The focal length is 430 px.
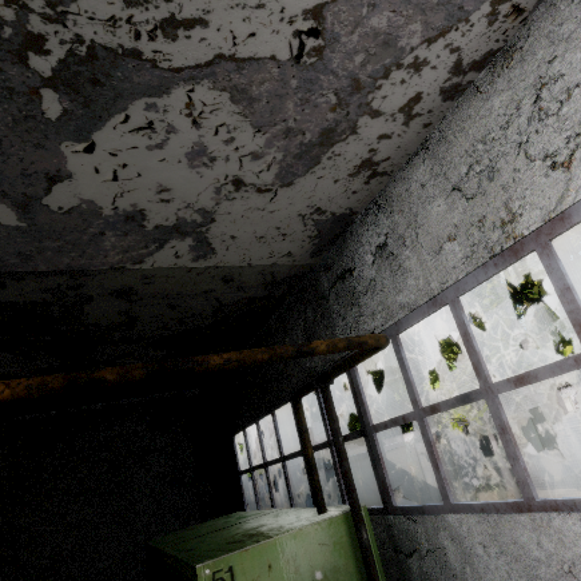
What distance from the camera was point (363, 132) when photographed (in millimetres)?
4876

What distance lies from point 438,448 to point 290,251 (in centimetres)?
378

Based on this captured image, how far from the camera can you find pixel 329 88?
165 inches

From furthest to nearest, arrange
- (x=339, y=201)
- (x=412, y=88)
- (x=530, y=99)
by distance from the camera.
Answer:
(x=339, y=201) > (x=412, y=88) > (x=530, y=99)

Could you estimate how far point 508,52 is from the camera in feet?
13.3

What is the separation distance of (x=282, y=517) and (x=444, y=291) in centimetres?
404

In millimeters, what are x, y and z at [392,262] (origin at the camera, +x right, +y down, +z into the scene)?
(1459, -399, 5922)

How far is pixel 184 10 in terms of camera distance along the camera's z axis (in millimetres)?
3255

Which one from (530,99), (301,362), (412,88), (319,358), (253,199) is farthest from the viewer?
(301,362)

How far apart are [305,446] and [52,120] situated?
15.0ft

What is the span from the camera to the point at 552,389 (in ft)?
32.1

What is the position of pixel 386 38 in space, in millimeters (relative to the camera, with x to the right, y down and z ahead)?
(883, -2279, 3777)

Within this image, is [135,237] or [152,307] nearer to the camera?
[135,237]

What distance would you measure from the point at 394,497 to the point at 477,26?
6120 mm

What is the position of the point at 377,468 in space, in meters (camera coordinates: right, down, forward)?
(1.39, 2.77, 6.60)

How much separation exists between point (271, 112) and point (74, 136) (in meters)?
1.86

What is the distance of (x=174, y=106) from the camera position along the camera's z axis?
4043 millimetres

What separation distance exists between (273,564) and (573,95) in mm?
5400

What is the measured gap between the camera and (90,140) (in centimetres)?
423

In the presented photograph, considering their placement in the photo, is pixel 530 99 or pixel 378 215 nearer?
pixel 530 99

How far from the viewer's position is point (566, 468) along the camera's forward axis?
1945 centimetres

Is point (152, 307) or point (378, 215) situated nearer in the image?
point (378, 215)

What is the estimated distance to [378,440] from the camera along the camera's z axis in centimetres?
664
